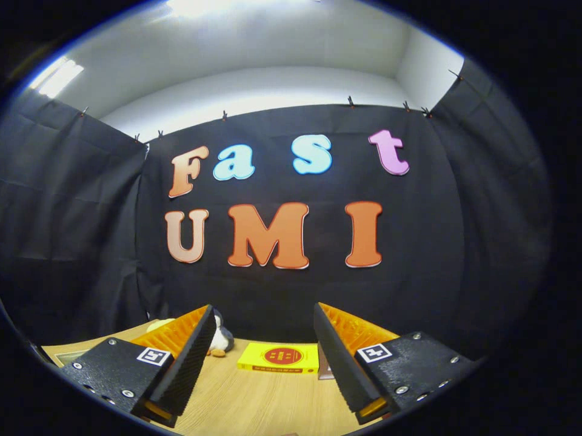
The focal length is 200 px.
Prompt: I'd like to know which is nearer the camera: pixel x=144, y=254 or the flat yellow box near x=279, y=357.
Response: flat yellow box near x=279, y=357

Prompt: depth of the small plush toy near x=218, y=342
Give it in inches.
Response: 20.8

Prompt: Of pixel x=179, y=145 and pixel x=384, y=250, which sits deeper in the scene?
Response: pixel x=179, y=145

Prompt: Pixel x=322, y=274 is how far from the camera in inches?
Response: 30.7

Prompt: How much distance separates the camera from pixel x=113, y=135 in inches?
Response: 34.5

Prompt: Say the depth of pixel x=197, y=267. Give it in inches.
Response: 34.6

